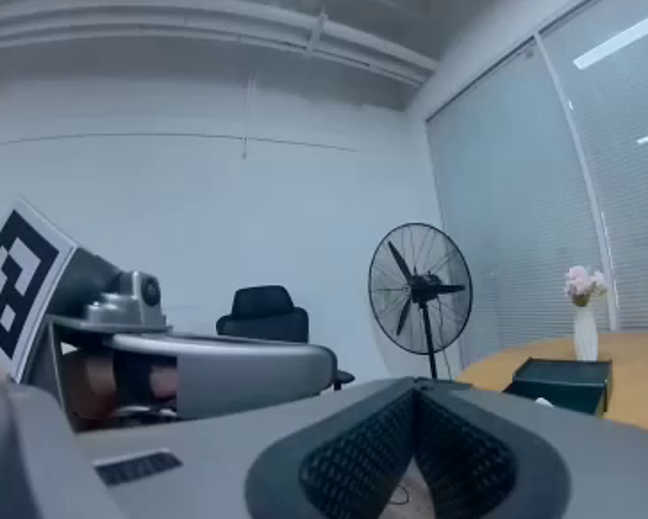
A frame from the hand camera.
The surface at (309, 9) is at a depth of 6 ft.
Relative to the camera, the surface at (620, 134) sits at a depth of 2 ft.
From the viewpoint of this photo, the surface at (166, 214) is 6 ft away.
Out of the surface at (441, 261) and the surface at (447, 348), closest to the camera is the surface at (441, 261).
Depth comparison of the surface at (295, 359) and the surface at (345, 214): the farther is the surface at (345, 214).
